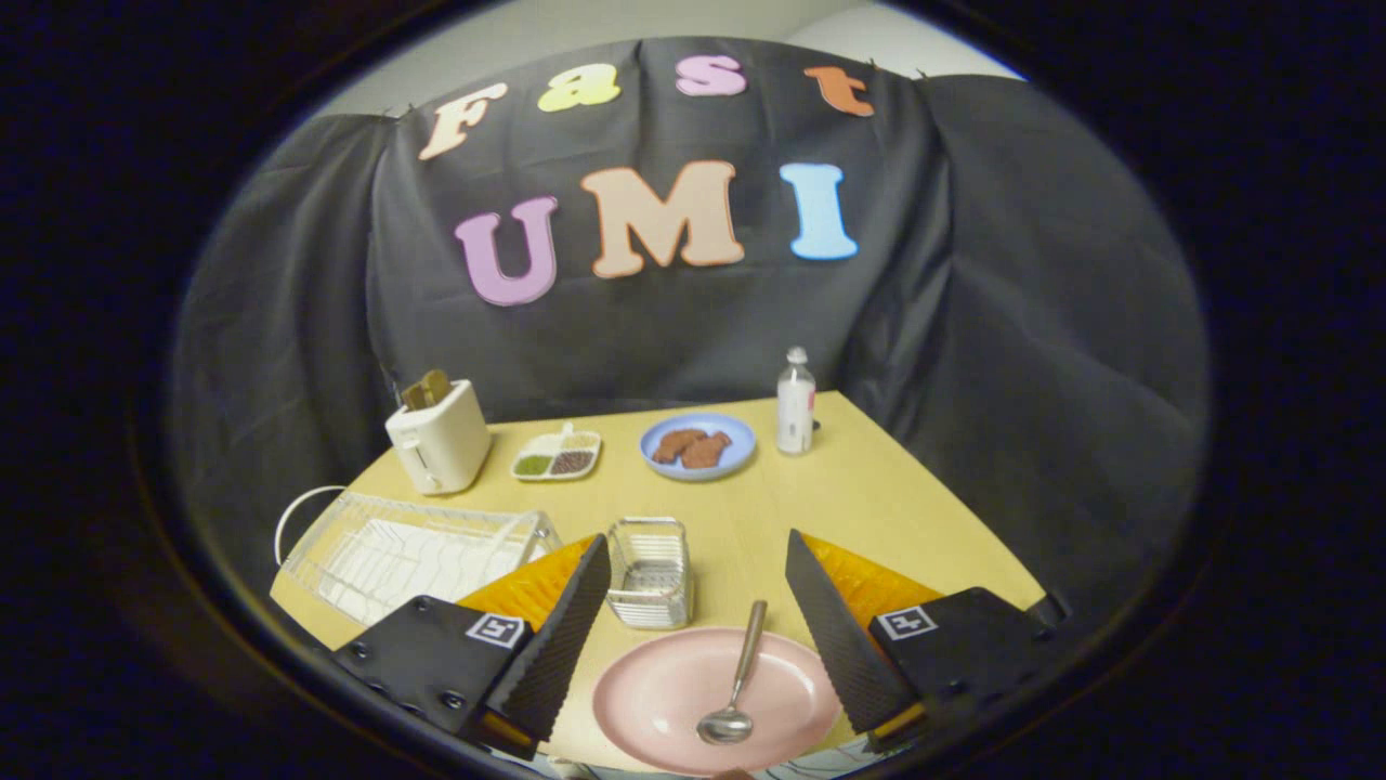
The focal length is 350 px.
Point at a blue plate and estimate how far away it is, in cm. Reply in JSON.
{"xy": [715, 424], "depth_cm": 67.9}
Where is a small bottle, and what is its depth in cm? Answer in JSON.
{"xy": [796, 380], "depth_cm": 53.8}
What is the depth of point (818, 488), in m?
0.50
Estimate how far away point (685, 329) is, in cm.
83.7
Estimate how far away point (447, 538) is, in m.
0.41
